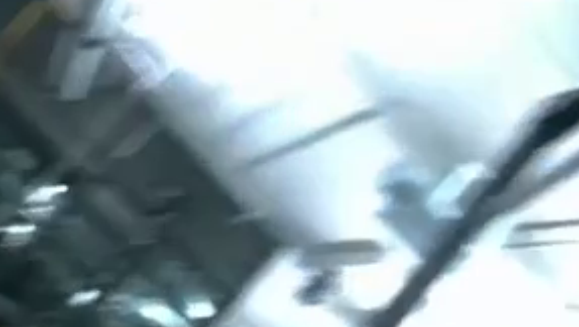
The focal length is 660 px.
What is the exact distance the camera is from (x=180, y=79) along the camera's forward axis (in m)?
3.519

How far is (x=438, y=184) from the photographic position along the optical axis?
3.006 metres

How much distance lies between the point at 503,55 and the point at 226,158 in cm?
162.3

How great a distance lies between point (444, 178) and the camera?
116.83 inches

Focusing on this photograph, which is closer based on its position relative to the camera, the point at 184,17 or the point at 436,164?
the point at 436,164

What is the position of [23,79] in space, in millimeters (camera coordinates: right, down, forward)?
(-1567, -502, 3734)

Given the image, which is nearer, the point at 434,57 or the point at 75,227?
the point at 434,57

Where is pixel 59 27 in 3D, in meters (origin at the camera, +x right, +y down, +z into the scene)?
(-1.380, -0.821, 3.865)

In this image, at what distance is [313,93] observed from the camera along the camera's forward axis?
10.174 ft

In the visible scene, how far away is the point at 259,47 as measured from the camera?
3114 mm

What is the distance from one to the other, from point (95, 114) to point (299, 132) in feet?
4.253

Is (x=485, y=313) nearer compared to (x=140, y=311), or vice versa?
(x=485, y=313)

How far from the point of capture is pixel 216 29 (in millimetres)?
3183

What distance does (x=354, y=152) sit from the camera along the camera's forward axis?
316.0 cm

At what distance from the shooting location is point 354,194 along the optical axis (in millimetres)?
3297

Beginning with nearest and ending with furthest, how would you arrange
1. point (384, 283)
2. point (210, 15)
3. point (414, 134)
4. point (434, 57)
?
point (434, 57) → point (414, 134) → point (210, 15) → point (384, 283)

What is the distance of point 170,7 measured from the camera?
3.263 m

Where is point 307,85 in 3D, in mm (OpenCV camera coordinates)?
(69, -348, 3100)

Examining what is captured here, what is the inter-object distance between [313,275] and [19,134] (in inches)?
73.65

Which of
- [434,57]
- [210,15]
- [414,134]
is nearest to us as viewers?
[434,57]

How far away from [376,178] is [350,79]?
505 millimetres

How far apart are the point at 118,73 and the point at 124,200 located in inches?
30.12

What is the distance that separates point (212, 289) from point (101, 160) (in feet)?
3.257
